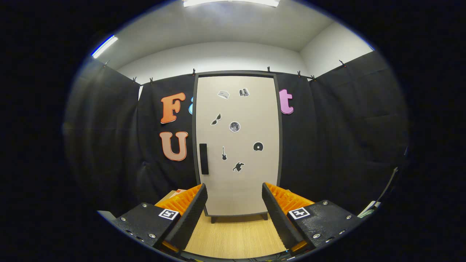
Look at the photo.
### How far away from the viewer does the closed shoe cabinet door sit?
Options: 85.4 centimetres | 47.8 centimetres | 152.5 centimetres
47.8 centimetres

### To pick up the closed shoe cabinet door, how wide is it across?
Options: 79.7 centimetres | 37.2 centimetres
37.2 centimetres

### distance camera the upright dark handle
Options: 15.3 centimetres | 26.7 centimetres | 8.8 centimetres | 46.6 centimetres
46.6 centimetres

